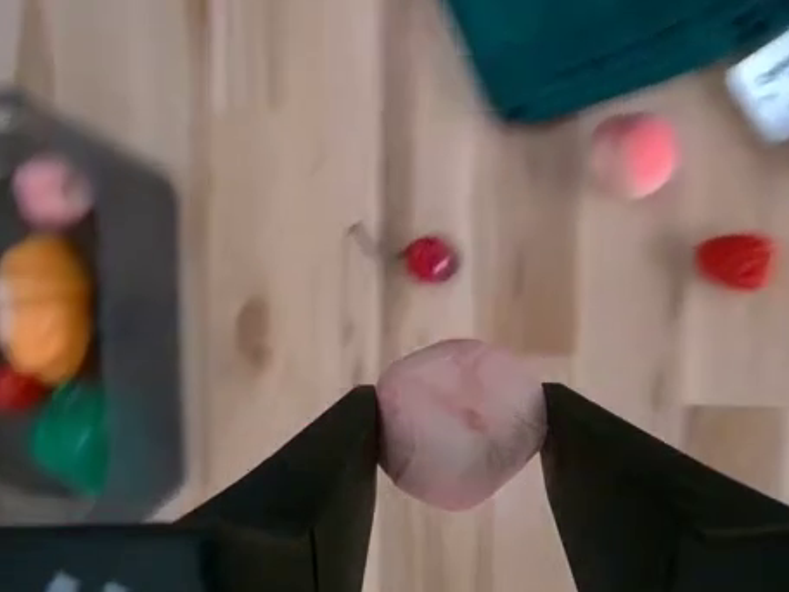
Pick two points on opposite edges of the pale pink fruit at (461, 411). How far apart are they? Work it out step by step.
Actual span ≈ 3.0 cm
Opposite edges: (456, 339), (468, 508)
Apparent span = √((468 − 456)² + (508 − 339)²) = 169 px
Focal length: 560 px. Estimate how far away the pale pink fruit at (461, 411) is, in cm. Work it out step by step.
Depth = focal length × actual span ÷ apparent span = 560 × 3.0 ÷ 169 = 9.9 cm
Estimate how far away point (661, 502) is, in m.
0.062
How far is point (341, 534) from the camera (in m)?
0.073
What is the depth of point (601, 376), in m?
0.240
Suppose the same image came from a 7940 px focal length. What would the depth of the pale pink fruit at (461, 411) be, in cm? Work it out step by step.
Depth = focal length × actual span ÷ apparent span = 7940 × 3.0 ÷ 169 = 140.9 cm
